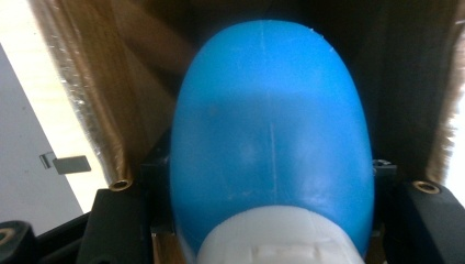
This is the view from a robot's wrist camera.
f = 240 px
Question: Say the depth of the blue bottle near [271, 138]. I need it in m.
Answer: 0.062 m

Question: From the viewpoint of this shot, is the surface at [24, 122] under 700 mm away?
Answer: no

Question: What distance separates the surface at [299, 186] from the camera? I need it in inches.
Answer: 2.4 in

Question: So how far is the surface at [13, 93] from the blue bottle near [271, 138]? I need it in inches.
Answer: 50.9 in

